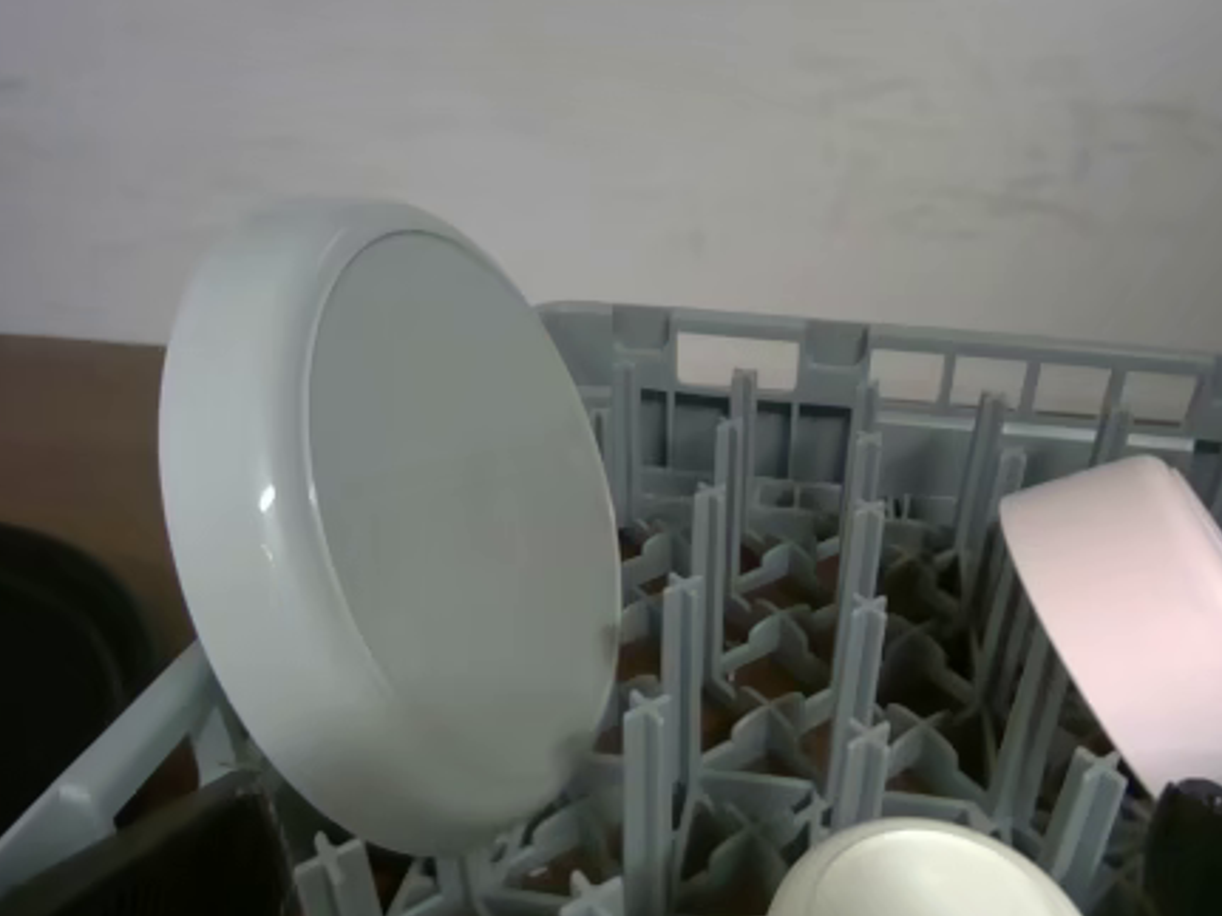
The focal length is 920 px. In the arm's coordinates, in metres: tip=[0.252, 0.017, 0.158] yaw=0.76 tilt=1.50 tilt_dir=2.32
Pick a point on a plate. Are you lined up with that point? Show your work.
Plate: at (387, 517)
Where the gripper would land, going straight down: below the image
Offset right in the image: about -0.077 m
Offset up in the image: about 0.118 m
Image right, in the arm's axes = (cos(yaw), sin(yaw)) = (cos(0.76), sin(0.76)) = (0.725, 0.689)
Image up, in the arm's axes = (-sin(yaw), cos(yaw)) = (-0.689, 0.725)
Move = offset right * image right + offset up * image up = -0.077 * (0.725, 0.689) + 0.118 * (-0.689, 0.725) = (-0.137, 0.032) m
Target = tip + move = (0.252, 0.017) + (-0.137, 0.032) = (0.115, 0.049) m
Distance to move = sqrt((-0.137)^2 + 0.032^2) = 0.141 m
Lined up (within 0.02 m)? 0.141 >= 0.02, so no
